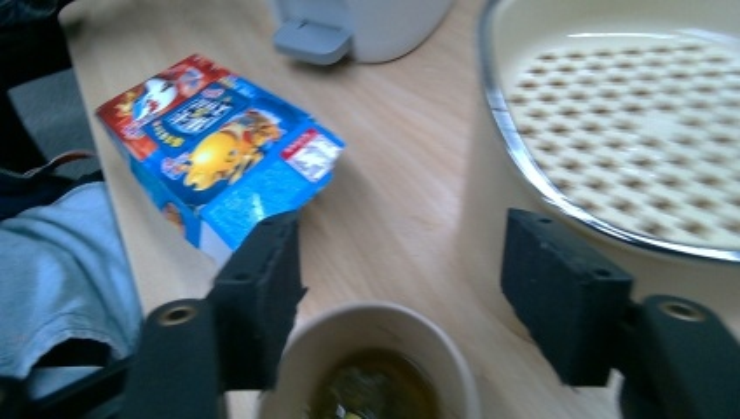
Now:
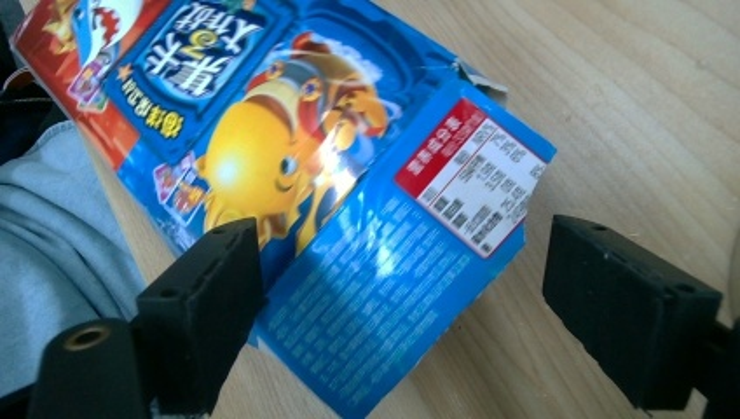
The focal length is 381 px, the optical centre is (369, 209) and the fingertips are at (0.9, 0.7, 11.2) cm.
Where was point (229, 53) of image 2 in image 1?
[214, 115]
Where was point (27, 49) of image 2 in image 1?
[101, 115]
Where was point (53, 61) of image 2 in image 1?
[116, 119]
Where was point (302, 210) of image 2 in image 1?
[236, 167]
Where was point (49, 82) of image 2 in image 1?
[112, 127]
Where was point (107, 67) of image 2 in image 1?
[148, 121]
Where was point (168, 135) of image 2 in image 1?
[174, 146]
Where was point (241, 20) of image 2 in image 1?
[223, 104]
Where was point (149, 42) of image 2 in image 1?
[173, 112]
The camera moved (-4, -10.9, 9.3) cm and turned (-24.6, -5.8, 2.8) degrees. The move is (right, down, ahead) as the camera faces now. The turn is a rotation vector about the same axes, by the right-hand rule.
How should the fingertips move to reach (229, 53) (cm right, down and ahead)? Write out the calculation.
Same point in image 1: (214, 115)
Lens distortion: small
With the camera's turn undone = (214, 115) rotated by (24.6, 5.8, -2.8) degrees = (219, -75)
Disparity in y = -75 − 53 = -128 px
Pixels from centre = -75 − 209 = -284 px
Depth = (focal length × move down − pixels from centre × move ahead) ÷ disparity = (381 × (-10.9) − (-284) × 9.3) ÷ (-128) = (-4152.9 − (-2641.2)) ÷ (-128) = -1511.7 ÷ (-128) = 11.8 cm
Right of the camera = (x − centre x) × depth ÷ focal length = (229 − 369) × 11.8 ÷ 381 = -4.3 cm
Down from the camera = (y − centre y) × depth ÷ focal length = (53 − 209) × 11.8 ÷ 381 = -4.8 cm
Offset = (right, down, depth) − fingertips = (-4.3, -4.8, 11.8) − (0.9, 0.7, 11.2) = (-5.2, -5.5, 0.6) cm
Would closing now pinch that exact spot? no
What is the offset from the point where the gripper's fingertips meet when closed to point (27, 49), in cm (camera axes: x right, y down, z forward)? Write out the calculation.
Same point in image 1: (101, 115)
Lens distortion: small
With the camera's turn undone = (101, 115) rotated by (24.6, 5.8, -2.8) degrees = (97, -61)
Disparity in y = -61 − 49 = -110 px
Pixels from centre = -61 − 209 = -270 px
Depth = (focal length × move down − pixels from centre × move ahead) ÷ disparity = (381 × (-10.9) − (-270) × 9.3) ÷ (-110) = (-4152.9 − (-2511)) ÷ (-110) = -1641.9 ÷ (-110) = 14.9 cm
Right of the camera = (x − centre x) × depth ÷ focal length = (27 − 369) × 14.9 ÷ 381 = -13.4 cm
Down from the camera = (y − centre y) × depth ÷ focal length = (49 − 209) × 14.9 ÷ 381 = -6.3 cm
Offset = (right, down, depth) − fingertips = (-13.4, -6.3, 14.9) − (0.9, 0.7, 11.2) = (-14.3, -7.0, 3.7) cm
Would closing now pinch that exact spot? no
